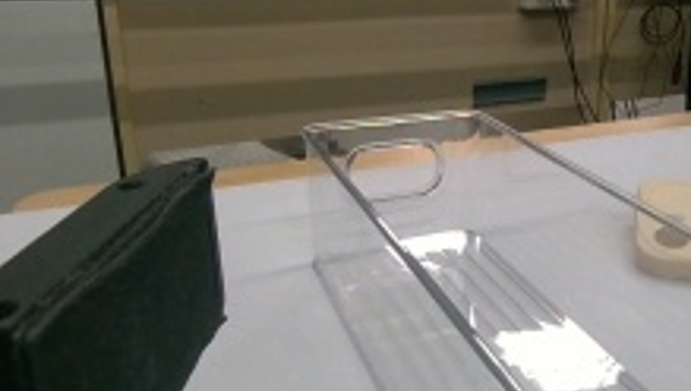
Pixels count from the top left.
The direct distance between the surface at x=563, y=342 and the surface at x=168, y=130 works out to 1.35 metres.
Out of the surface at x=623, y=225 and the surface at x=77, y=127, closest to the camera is the surface at x=623, y=225.
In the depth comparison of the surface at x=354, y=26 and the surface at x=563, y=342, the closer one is the surface at x=563, y=342.
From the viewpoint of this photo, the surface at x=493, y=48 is 1.66 metres away.
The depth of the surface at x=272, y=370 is 0.30 metres.
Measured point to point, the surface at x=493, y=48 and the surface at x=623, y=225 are 1.47 metres apart.
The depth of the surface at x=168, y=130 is 1.54 metres.
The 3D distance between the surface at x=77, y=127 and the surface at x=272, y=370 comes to 1.27 metres.
